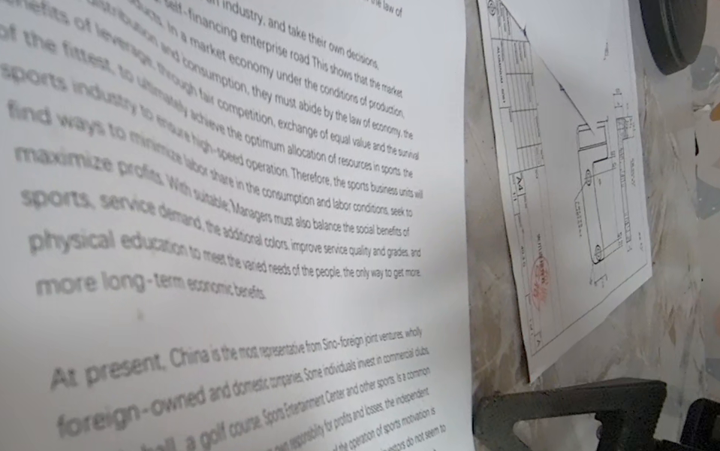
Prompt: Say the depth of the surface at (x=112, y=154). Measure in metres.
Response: 0.097 m.

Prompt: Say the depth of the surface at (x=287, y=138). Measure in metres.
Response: 0.140 m.

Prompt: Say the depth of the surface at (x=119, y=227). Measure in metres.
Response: 0.096 m.

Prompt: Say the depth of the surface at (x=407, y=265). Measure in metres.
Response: 0.177 m.

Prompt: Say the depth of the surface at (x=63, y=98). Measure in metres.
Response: 0.091 m.

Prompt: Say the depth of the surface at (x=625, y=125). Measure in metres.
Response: 0.379 m.

